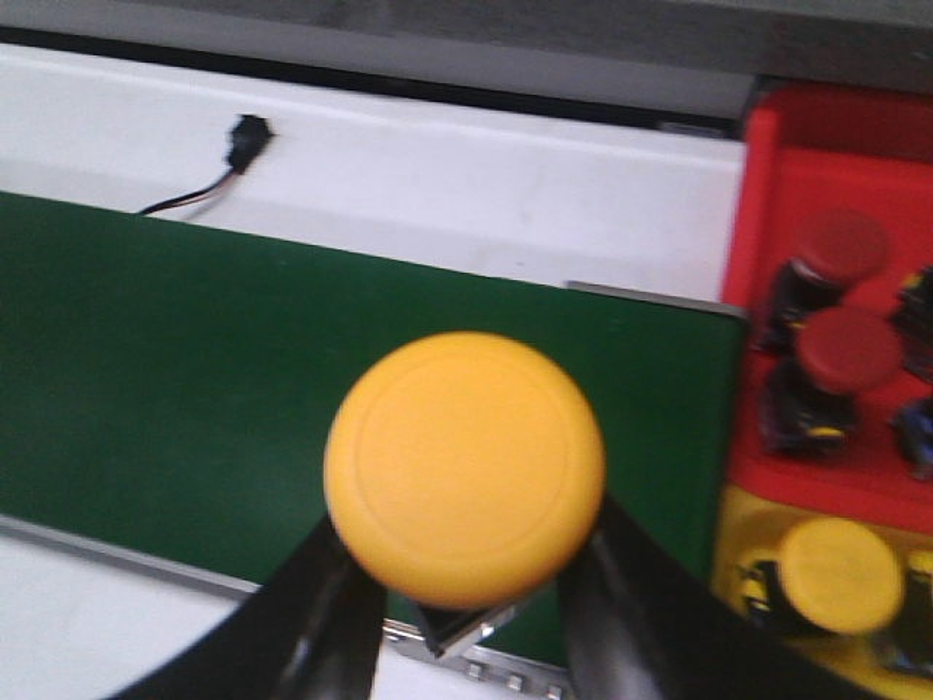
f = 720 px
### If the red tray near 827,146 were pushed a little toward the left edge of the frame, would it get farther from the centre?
no

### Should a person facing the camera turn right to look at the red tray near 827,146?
no

